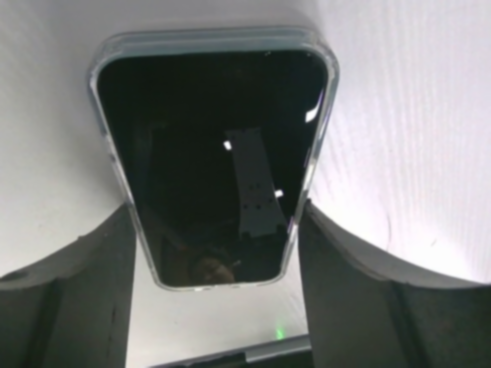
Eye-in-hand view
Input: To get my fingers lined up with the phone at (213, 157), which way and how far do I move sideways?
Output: left 0.002 m
